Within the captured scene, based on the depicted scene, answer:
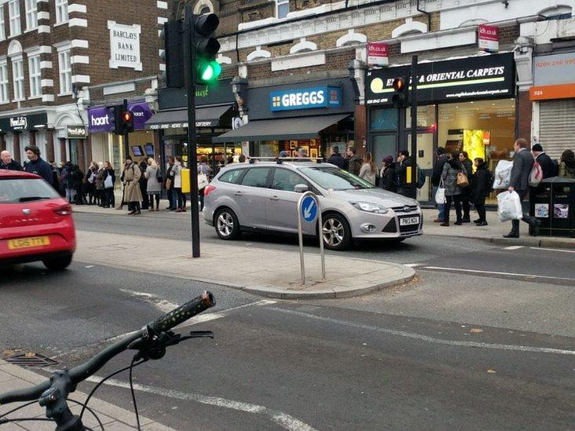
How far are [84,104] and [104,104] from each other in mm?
1542

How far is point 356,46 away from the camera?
70.4 ft

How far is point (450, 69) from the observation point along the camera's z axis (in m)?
19.1

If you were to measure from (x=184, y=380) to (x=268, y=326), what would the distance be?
5.42 feet

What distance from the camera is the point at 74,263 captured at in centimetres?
1077

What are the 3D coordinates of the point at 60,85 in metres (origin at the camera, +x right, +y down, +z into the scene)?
(-12.36, -7.09, 34.91)

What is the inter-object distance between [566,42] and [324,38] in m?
11.8

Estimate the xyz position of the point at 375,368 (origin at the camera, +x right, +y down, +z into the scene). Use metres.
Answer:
(0.72, 1.25, 5.27)

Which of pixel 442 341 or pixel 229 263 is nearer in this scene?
pixel 442 341

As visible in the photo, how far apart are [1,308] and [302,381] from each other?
4.40 metres

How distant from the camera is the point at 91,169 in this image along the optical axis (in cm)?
2658

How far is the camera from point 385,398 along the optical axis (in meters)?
4.61

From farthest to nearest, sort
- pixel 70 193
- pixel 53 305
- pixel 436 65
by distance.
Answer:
1. pixel 70 193
2. pixel 436 65
3. pixel 53 305

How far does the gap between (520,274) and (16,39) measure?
1385 inches

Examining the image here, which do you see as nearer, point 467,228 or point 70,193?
point 467,228

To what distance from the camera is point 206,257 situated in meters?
10.7

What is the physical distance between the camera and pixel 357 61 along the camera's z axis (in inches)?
833

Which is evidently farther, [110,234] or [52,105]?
[52,105]

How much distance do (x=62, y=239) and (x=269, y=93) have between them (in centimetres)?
1613

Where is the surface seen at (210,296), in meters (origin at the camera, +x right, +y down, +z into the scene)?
(-0.24, 0.26, 2.04)

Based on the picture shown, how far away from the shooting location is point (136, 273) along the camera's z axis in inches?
382

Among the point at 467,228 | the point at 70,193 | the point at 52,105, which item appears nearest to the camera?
the point at 467,228

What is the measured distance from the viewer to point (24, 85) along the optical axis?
36983 millimetres
